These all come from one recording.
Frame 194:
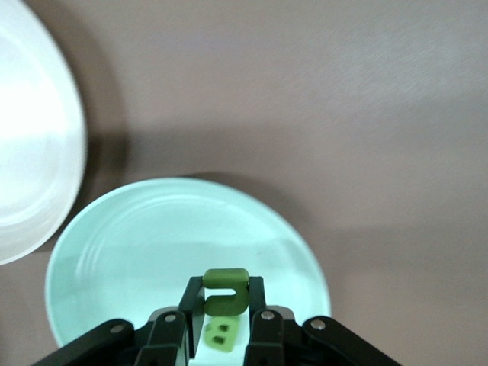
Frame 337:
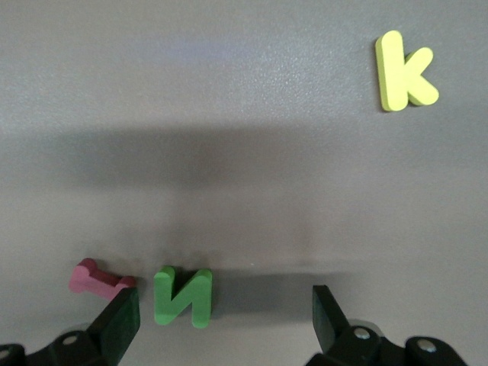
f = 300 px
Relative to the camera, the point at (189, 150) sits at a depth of 14.4cm.
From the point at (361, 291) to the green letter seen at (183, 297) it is 9.5cm.
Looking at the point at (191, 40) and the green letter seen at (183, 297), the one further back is the green letter seen at (183, 297).
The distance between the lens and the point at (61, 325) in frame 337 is 16.8cm.
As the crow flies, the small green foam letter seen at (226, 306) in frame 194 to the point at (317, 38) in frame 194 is 16.5cm.
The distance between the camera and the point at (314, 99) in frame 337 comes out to 13.7cm.
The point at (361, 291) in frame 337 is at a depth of 15.8cm.
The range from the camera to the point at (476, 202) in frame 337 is 14.5cm.
